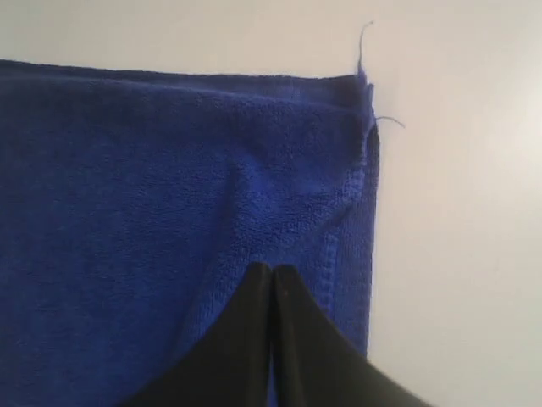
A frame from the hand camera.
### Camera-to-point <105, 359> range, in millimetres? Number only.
173

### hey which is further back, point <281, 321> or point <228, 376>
point <281, 321>

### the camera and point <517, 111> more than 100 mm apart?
yes

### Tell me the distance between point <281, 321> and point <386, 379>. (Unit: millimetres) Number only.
26

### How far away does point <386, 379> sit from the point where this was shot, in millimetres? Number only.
67

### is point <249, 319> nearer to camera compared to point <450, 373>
yes

